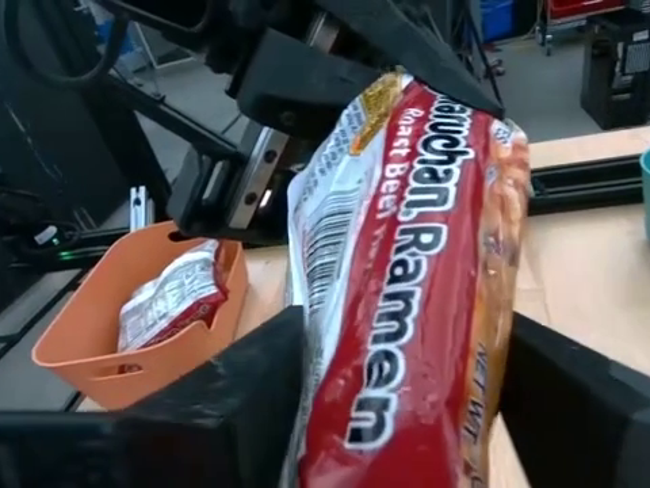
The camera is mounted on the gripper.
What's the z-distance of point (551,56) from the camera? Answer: 136.5in
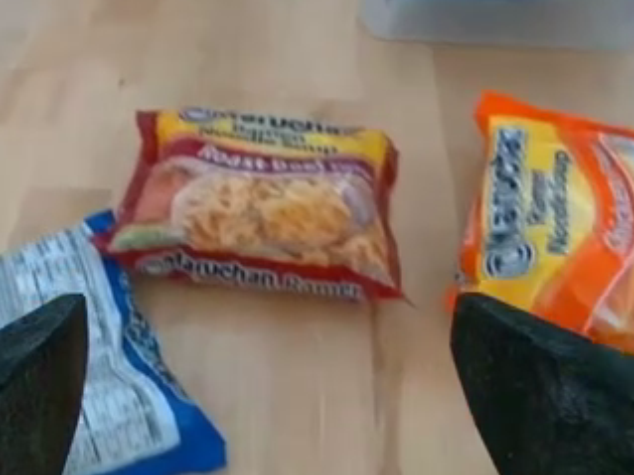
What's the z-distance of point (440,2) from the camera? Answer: 16.3in
